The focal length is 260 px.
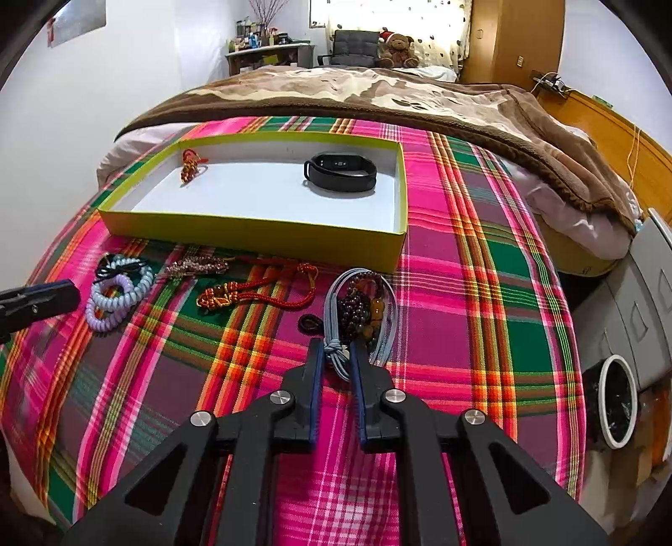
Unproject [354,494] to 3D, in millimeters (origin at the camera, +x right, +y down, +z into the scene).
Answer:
(9, 95, 87)

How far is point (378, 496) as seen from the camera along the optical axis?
8.6 centimetres

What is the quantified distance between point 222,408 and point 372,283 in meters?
0.11

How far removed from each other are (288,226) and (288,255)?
2.7cm

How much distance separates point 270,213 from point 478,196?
0.21 m

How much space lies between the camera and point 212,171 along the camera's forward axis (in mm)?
249

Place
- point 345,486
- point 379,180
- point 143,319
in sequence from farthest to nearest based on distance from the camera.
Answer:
point 379,180 > point 143,319 > point 345,486

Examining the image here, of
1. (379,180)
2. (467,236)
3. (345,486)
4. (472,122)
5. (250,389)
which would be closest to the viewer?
(345,486)

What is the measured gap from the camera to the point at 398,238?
0.14m

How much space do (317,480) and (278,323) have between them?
86 mm

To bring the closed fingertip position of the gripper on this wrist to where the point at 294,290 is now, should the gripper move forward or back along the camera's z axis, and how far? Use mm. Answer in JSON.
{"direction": "forward", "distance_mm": 26}

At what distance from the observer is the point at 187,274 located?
6.27 inches

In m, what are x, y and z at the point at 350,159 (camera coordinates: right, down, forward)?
(0.016, -0.120, 0.234)

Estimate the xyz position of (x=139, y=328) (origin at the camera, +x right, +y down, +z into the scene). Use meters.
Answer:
(-0.129, 0.031, 0.134)

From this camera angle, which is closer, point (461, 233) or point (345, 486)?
point (345, 486)

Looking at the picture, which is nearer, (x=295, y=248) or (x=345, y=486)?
(x=345, y=486)

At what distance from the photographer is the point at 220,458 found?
60 mm

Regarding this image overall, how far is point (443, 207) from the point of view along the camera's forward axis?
212 millimetres

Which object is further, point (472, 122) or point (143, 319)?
point (472, 122)

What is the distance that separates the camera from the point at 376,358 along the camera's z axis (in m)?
0.12

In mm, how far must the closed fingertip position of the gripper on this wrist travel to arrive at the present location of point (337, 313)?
21

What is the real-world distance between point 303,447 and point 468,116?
1.10m

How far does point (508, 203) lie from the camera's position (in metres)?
0.23

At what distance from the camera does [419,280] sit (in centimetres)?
16.2

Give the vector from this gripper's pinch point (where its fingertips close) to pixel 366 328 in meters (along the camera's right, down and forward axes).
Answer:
(0.016, -0.013, 0.000)

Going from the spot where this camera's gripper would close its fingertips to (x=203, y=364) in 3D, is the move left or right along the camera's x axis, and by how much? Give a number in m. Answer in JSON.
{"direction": "left", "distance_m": 0.073}

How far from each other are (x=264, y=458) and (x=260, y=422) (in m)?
0.01
